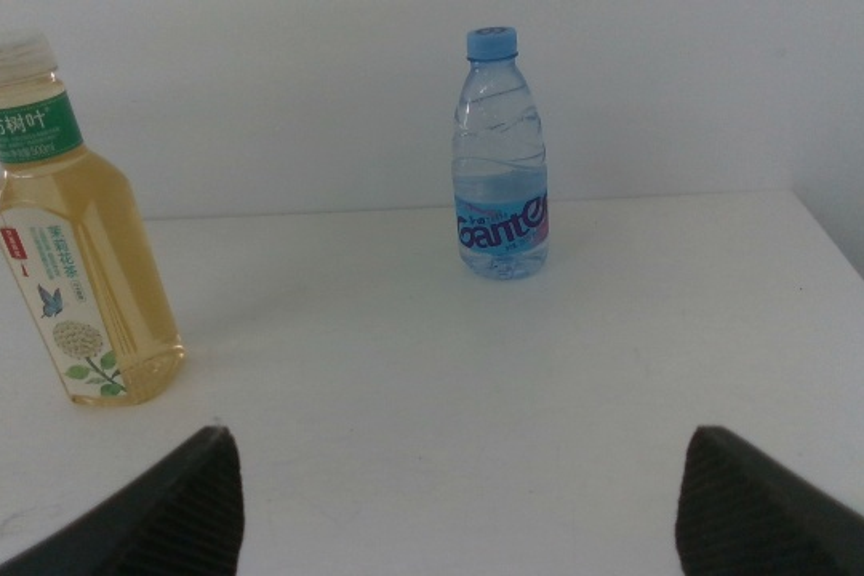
forward reach from the jaw tips to the bottle @ (x=64, y=218): 25 cm.
gripper lateral delta to the bottle @ (x=64, y=218): Left 18 cm.
